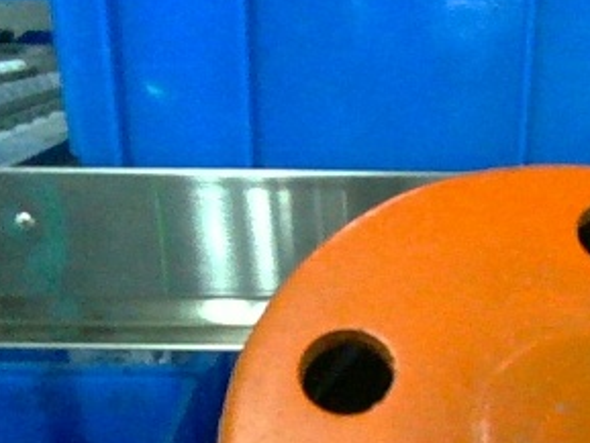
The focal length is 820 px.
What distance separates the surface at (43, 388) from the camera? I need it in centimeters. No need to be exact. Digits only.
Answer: 109
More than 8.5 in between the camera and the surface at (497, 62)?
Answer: yes
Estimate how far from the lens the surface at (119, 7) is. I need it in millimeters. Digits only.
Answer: 403
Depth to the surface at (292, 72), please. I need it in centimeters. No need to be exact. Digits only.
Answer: 40
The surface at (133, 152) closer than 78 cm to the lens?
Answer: yes
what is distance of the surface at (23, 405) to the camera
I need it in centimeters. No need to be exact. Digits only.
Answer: 110
